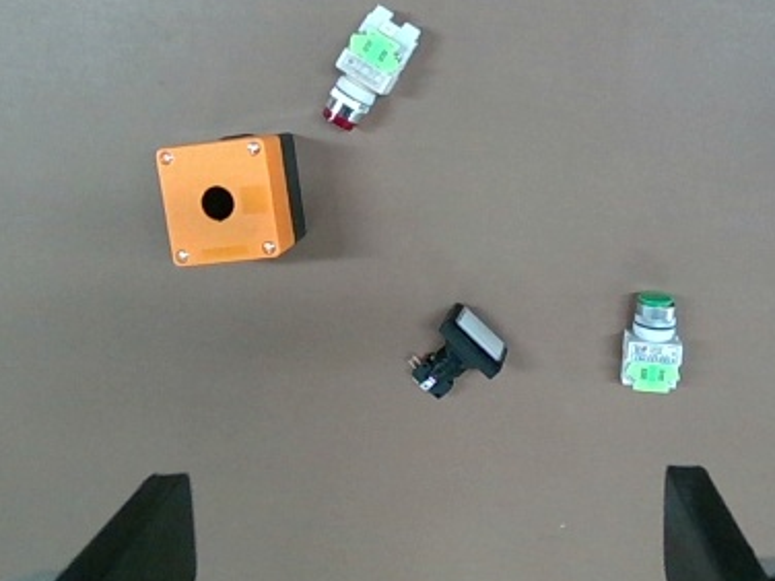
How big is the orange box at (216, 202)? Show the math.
Actual size: about 8.7 cm
Edge pixels: (165, 210), (300, 191)
Size in pixels = sqrt((300 - 165)^2 + (210 - 191)^2) = 136 px
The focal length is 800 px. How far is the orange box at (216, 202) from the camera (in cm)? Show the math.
Depth = focal length * actual size / size in pixels = 800 * 8.7 / 136 = 51.2 cm
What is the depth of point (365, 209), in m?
0.568
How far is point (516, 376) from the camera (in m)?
0.580
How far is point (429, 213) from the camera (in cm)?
56.6
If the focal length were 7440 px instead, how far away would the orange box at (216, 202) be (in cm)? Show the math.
Depth = focal length * actual size / size in pixels = 7440 * 8.7 / 136 = 475.9 cm
